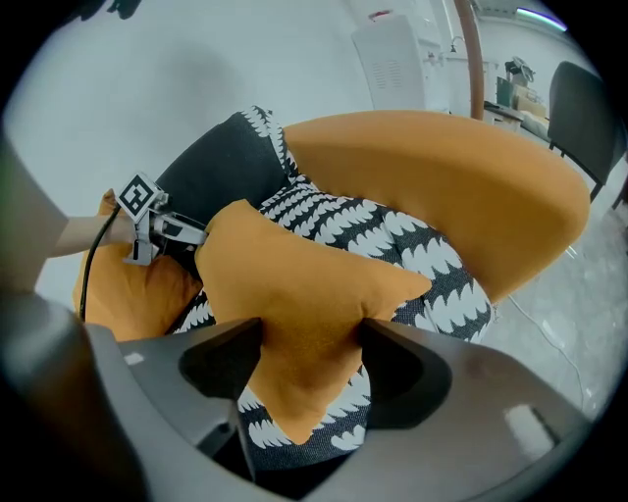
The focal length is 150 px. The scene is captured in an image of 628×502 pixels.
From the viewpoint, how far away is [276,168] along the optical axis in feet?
1.296

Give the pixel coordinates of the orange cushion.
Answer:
(294, 283)

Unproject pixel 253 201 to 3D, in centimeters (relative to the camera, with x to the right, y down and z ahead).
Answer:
(-17.3, -14.2, 41.2)

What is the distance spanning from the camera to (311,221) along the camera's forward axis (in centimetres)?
29.6

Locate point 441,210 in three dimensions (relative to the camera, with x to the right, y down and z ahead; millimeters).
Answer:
(155, -47, 142)

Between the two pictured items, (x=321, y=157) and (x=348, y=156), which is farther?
(x=321, y=157)

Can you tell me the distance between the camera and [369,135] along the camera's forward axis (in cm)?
17.0

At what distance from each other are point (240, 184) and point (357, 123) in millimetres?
336

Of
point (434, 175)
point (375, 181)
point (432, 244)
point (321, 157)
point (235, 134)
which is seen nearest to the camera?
point (434, 175)

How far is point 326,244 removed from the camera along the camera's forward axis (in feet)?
0.778

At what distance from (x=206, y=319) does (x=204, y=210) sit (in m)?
0.292

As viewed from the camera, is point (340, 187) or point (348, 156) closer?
point (348, 156)

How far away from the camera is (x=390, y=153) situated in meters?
0.157

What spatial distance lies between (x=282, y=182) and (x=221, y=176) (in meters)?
0.176

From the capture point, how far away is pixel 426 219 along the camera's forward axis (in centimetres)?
17.0

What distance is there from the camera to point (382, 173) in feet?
0.619

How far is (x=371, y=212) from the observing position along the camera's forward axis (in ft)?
0.787

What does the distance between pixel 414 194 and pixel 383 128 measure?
0.319 feet
